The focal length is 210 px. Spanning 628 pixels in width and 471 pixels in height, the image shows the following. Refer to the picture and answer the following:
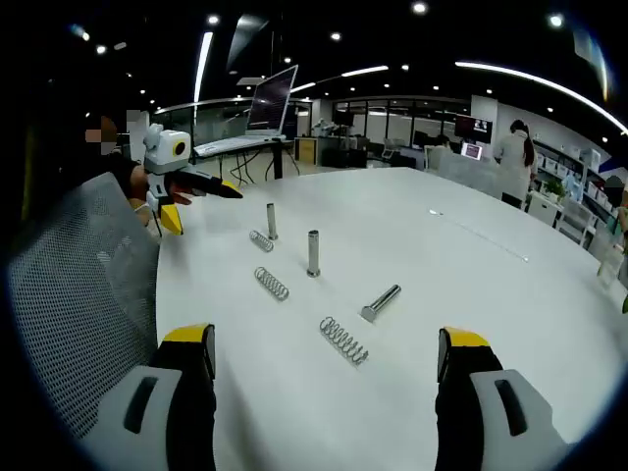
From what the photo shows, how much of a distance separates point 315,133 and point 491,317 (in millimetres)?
5923

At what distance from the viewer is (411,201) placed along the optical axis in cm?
53.7

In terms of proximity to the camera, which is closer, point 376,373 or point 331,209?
point 376,373

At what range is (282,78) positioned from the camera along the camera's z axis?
20.38 inches

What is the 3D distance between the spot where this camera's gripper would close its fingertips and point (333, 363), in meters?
0.050

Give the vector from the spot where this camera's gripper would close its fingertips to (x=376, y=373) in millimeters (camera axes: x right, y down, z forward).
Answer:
(41, 49, 16)

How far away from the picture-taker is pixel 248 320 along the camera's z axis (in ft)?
0.616

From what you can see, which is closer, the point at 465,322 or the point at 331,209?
the point at 465,322

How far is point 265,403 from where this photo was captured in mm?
115

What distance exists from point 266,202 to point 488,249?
1.665 feet

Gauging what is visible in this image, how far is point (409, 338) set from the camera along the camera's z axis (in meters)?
0.171

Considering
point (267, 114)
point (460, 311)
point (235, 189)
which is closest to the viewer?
point (460, 311)

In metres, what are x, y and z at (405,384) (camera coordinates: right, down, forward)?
(0.068, 0.118, 0.130)

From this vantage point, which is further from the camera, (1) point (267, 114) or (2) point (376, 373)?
(1) point (267, 114)

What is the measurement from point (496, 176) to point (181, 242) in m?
1.553

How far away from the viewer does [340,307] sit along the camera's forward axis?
209 mm

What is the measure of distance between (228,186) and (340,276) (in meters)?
0.248

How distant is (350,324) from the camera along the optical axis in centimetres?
19.0

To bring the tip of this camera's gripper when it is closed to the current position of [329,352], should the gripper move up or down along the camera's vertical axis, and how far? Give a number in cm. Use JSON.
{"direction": "down", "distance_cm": 3.7}

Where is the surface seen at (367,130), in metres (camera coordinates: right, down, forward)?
(1.341, -3.212, 5.459)

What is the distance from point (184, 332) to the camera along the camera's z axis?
2.96 inches

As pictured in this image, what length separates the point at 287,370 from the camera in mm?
144

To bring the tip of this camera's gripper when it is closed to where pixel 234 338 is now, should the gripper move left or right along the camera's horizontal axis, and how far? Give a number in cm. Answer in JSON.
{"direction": "left", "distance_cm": 8.7}

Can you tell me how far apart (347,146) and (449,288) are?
544.4 cm

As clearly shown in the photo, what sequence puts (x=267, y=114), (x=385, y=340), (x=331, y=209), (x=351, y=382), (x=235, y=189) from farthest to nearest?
(x=267, y=114) > (x=331, y=209) > (x=235, y=189) > (x=385, y=340) > (x=351, y=382)

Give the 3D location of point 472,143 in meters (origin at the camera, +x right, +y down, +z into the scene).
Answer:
(2.378, -1.515, 2.390)

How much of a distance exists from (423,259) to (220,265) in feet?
0.976
